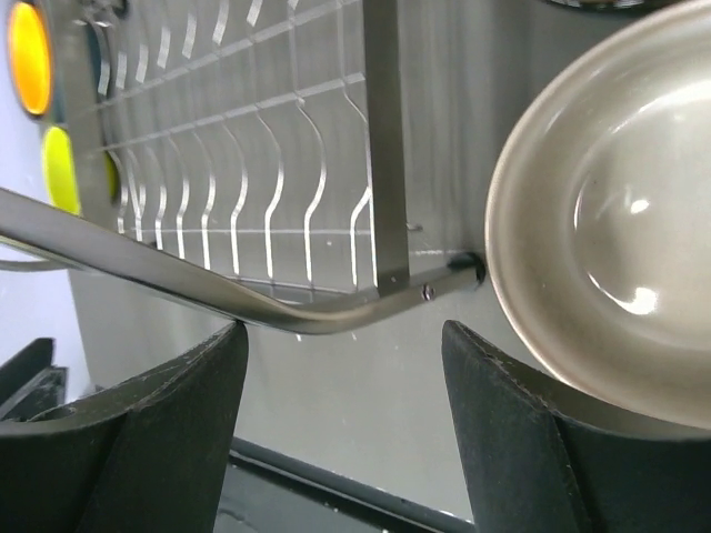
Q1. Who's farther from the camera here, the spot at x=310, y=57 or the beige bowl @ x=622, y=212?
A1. spot at x=310, y=57

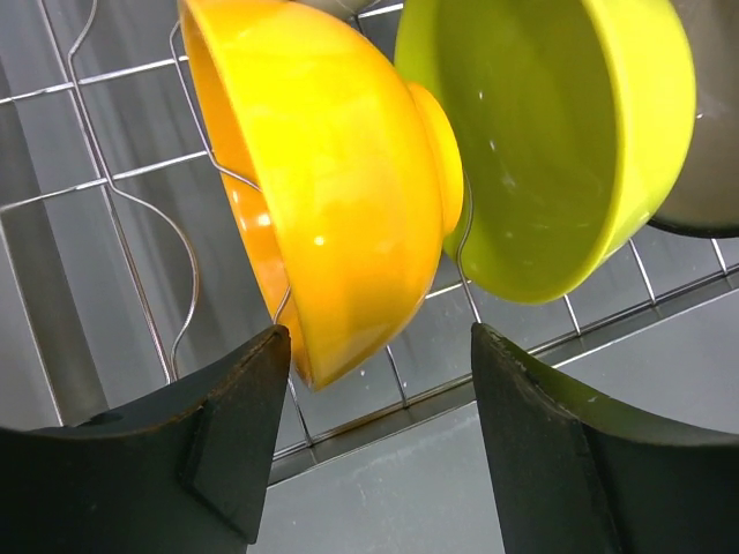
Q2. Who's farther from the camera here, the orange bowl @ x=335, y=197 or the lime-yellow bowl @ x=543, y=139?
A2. lime-yellow bowl

